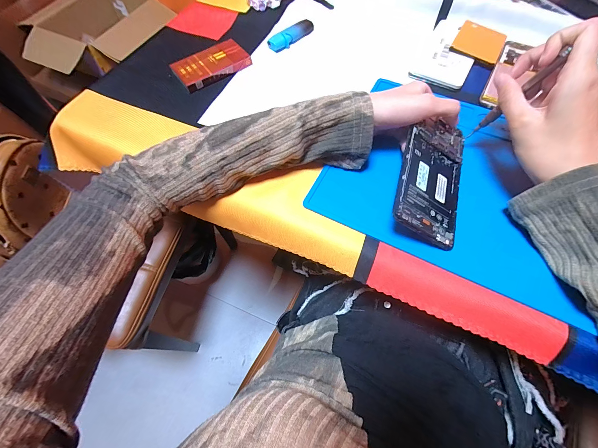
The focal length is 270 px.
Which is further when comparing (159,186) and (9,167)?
(9,167)

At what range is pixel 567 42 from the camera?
0.690 ft

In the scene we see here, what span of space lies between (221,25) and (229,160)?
34.3cm

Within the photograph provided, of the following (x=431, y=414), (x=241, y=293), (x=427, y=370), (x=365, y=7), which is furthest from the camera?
(x=241, y=293)

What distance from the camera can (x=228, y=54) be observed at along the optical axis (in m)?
0.385

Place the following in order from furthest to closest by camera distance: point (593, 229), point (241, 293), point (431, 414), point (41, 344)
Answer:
point (241, 293)
point (431, 414)
point (593, 229)
point (41, 344)

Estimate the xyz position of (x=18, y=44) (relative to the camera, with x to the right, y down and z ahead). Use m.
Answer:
(-0.858, -0.551, 0.825)

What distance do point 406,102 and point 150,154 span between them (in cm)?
25.2

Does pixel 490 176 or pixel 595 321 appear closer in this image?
pixel 595 321

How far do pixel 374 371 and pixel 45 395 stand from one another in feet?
0.823

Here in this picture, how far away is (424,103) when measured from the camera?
0.260m

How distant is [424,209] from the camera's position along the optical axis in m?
0.250

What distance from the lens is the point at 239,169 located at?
0.271m

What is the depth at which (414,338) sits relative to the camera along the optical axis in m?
0.293

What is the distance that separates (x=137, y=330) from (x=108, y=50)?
2.656 feet

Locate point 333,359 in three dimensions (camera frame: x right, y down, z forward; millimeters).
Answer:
(36, 143, 284)

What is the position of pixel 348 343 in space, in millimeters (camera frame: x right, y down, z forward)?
(54, 130, 294)

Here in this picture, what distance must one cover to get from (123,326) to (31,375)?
0.481 meters

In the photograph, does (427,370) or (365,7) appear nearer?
(427,370)

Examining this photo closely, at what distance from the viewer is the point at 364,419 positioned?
0.236 metres

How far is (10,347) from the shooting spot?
0.134m

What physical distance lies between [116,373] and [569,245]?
1.171 meters

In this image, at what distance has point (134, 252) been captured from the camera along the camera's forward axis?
228 millimetres
